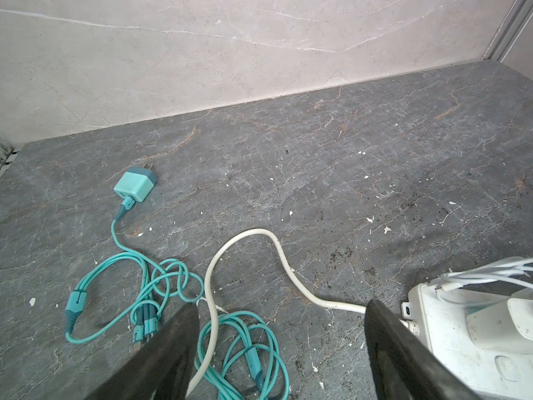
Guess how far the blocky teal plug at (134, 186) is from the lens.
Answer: 13 inches.
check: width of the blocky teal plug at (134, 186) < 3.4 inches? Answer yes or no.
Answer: Yes.
